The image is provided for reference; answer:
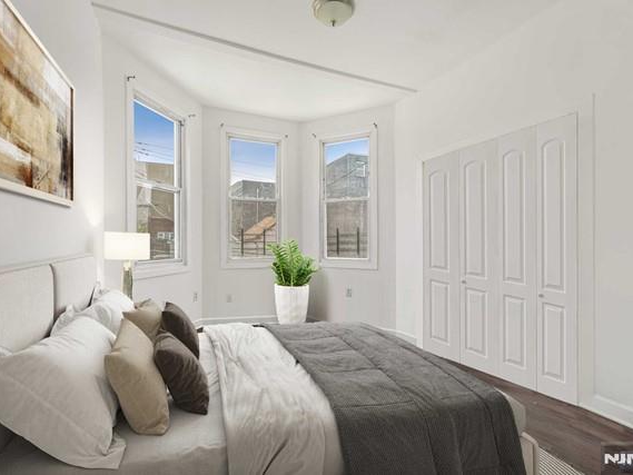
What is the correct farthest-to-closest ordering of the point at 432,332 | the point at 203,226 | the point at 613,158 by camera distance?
1. the point at 203,226
2. the point at 432,332
3. the point at 613,158

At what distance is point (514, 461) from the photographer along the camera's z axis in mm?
1462

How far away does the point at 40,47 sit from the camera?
169cm

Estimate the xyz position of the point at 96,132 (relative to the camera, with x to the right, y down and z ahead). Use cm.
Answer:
(-166, -79, 278)

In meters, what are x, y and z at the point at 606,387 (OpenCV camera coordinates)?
(1.91, 0.99, 2.43)

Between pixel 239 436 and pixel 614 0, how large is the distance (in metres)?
3.30

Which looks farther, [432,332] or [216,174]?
[216,174]

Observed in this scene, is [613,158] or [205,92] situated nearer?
[613,158]

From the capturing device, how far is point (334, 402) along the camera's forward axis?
1463 millimetres

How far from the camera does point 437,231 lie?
3879mm

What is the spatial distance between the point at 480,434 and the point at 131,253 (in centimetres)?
260

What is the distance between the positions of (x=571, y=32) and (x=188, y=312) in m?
4.49

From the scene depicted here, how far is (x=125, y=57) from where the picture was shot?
3328 mm

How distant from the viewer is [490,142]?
3262 mm

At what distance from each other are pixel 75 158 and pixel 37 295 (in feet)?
3.80

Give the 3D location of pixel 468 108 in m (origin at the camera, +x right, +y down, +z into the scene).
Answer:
(1.44, -1.22, 3.49)

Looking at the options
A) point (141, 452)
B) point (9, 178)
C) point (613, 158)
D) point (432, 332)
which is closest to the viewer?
point (141, 452)

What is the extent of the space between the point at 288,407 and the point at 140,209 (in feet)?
10.0

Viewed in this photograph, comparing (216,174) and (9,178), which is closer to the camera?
(9,178)

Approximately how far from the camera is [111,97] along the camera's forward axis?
319 centimetres

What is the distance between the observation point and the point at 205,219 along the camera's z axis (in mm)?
4822

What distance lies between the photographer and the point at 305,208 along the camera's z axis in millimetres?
5363

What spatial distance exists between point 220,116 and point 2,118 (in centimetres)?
369
